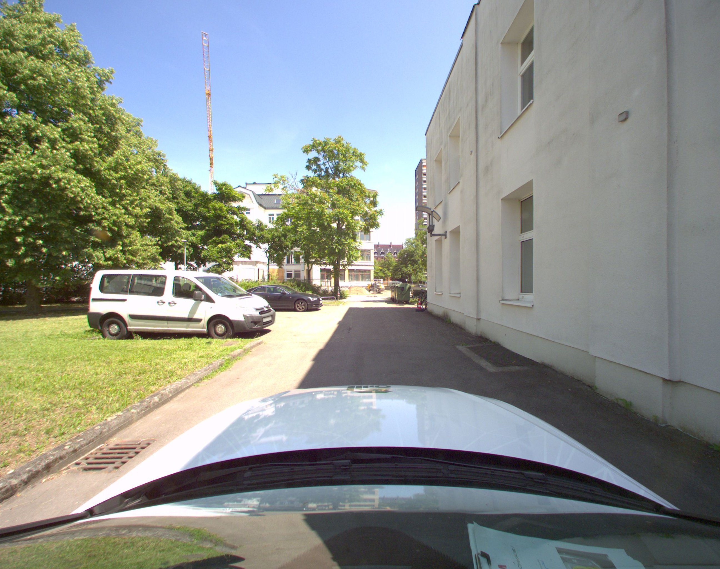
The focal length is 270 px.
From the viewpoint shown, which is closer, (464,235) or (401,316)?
(464,235)

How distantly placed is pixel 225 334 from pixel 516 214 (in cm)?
770

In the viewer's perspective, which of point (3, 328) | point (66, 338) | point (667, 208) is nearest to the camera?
point (667, 208)

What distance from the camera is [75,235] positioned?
38.0ft

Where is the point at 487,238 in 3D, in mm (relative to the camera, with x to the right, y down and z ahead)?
(3048, -1083, 6720)

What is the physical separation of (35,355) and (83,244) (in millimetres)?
9684

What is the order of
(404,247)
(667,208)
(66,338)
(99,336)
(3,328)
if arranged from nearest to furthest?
(667,208) < (66,338) < (99,336) < (3,328) < (404,247)

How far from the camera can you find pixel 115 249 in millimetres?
12167

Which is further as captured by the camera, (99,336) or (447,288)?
(447,288)

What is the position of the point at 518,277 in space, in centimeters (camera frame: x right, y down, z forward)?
(344, -11, 605)

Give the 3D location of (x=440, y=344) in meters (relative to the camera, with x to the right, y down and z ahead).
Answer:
(1.76, 1.41, 6.24)

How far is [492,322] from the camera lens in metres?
6.44

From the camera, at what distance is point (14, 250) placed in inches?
396

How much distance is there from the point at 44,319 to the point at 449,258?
1620 cm

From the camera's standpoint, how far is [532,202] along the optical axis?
4874 millimetres

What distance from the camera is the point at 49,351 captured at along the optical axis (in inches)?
202

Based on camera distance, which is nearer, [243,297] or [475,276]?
[475,276]

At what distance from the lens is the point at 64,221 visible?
11.2 m

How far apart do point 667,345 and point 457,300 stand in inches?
243

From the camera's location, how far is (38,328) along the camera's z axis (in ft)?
28.6

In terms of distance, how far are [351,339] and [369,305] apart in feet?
33.6

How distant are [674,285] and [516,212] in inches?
150

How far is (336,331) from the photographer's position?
8.43 meters
